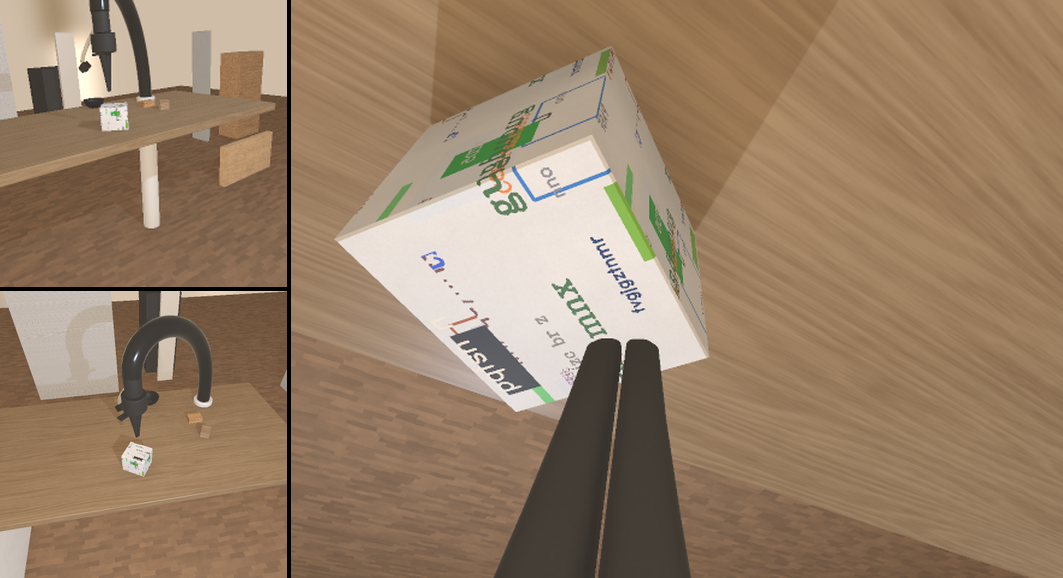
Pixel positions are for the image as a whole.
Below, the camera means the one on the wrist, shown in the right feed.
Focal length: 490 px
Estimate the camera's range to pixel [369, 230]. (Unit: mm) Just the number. 131
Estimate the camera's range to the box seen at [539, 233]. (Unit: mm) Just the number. 133
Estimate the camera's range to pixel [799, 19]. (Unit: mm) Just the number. 171
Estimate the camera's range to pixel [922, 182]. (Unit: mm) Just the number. 215
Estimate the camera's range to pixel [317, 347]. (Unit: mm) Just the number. 1259
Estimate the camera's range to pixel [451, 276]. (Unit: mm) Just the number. 142
